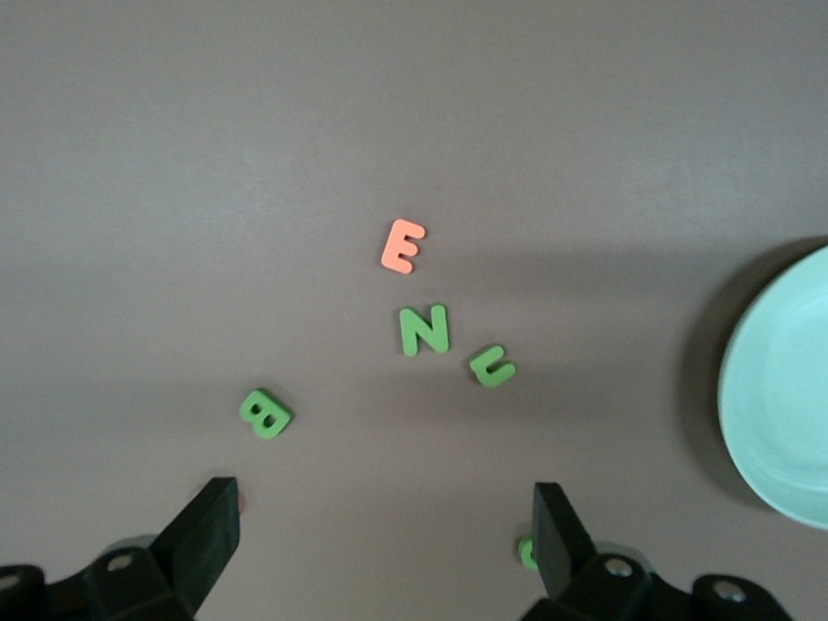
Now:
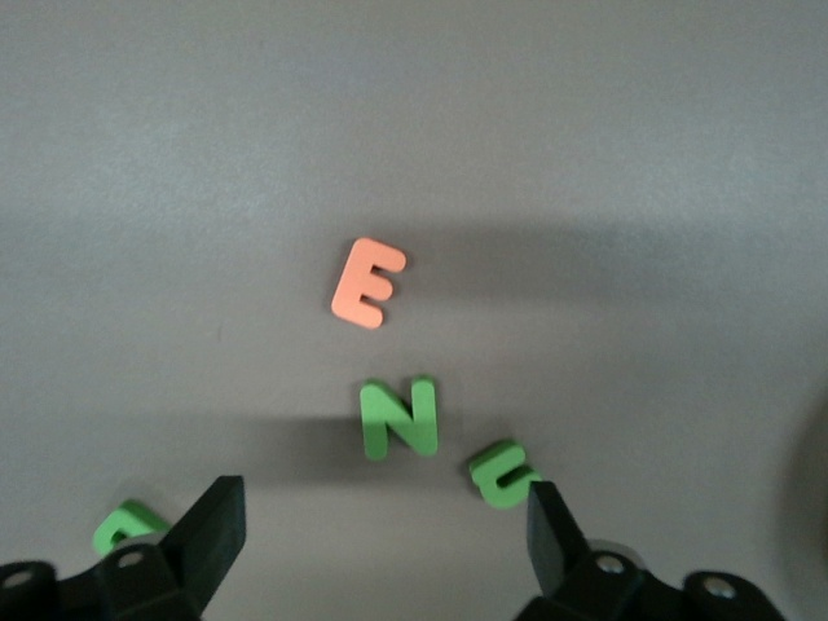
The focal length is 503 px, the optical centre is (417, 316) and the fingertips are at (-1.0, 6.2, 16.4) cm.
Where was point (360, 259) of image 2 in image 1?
[397, 232]
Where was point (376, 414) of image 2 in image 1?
[409, 327]
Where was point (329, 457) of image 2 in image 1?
[380, 355]
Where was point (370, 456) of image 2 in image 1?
[407, 353]
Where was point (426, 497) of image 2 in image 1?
[442, 381]
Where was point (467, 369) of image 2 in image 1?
[465, 298]
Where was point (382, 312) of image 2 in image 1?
[411, 264]
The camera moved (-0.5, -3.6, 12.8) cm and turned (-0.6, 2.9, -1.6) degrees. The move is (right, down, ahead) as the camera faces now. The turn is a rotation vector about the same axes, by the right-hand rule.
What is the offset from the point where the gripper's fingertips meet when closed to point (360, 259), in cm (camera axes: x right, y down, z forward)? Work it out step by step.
In image 1: (397, 232)
Lens distortion: small
Without the rotation = (397, 232) rotated by (0.6, -2.9, 1.6) degrees = (374, 225)
Parallax in y = 225 - 259 = -34 px
Pixels from centre = 225 - 316 = -91 px
Depth = (focal length * move down - pixels from centre * move ahead) / parallax = (503 * (-3.6) - (-91) * 12.8) / (-34) = (-1810.8 - (-1164.8)) / (-34) = -646 / (-34) = 19.0 cm
Right of the camera = (x - centre x) * depth / focal length = (360 - 417) * 19.0 / 503 = -2.2 cm
Down from the camera = (y - centre y) * depth / focal length = (259 - 316) * 19.0 / 503 = -2.2 cm
From the fingertips = (right, down, depth) - fingertips = (-2.2, -2.2, 19.0) - (-1.0, 6.2, 16.4) = (-1.2, -8.4, 2.6) cm
Between the fingers? no
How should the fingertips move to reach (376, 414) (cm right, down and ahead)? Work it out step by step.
In image 1: (409, 327)
Lens distortion: small
Without the rotation = (409, 327) rotated by (0.6, -2.9, 1.6) degrees = (383, 321)
Parallax in y = 321 - 414 = -93 px
Pixels from centre = 321 - 316 = 5 px
Depth = (focal length * move down - pixels from centre * move ahead) / parallax = (503 * (-3.6) - 5 * 12.8) / (-93) = (-1810.8 - 64) / (-93) = -1874.8 / (-93) = 20.2 cm
Right of the camera = (x - centre x) * depth / focal length = (376 - 417) * 20.2 / 503 = -1.6 cm
Down from the camera = (y - centre y) * depth / focal length = (414 - 316) * 20.2 / 503 = 3.9 cm
From the fingertips = (right, down, depth) - fingertips = (-1.6, 3.9, 20.2) - (-1.0, 6.2, 16.4) = (-0.6, -2.3, 3.8) cm
Between the fingers? no
